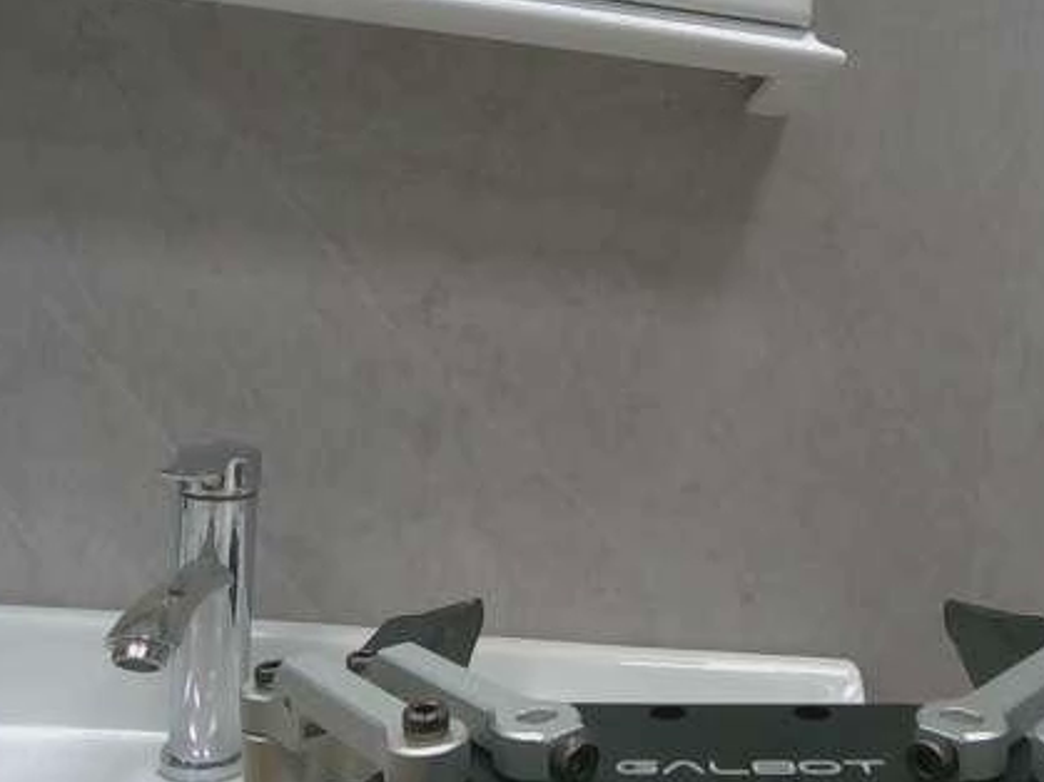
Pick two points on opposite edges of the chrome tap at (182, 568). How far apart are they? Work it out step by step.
Real size ≈ 19.4 cm
Edges: (167, 779), (191, 446)
Size in the image = √((191 − 167)² + (779 − 446)²) = 334 px
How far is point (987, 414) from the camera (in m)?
0.681
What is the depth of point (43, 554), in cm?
61.4
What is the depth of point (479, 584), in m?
0.650
